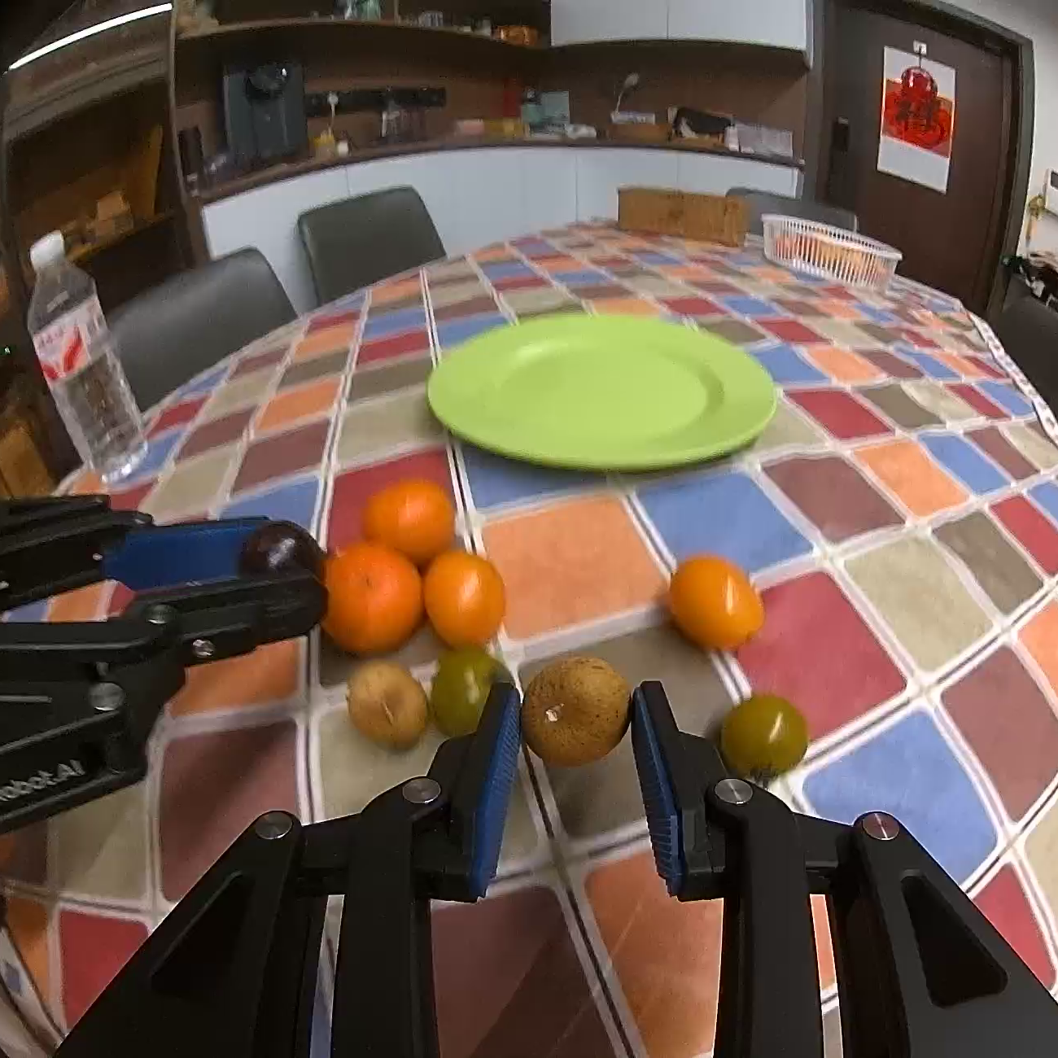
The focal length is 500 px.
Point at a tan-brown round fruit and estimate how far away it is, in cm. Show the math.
Location: (577, 710)
Edge pixels: (577, 654), (577, 767)
Size in the image = 767 - 654 = 113 px
Actual size ≈ 2.8 cm
Depth = focal length · actual size / size in the image = 500 · 2.8 / 113 = 12.4 cm
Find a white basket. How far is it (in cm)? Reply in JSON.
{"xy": [828, 247], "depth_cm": 62.1}
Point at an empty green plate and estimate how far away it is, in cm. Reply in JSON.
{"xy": [601, 391], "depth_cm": 31.0}
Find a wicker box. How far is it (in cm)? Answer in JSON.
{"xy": [680, 213], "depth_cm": 77.8}
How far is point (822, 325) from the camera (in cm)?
45.7
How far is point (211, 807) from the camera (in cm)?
12.7
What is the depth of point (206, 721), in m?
0.15
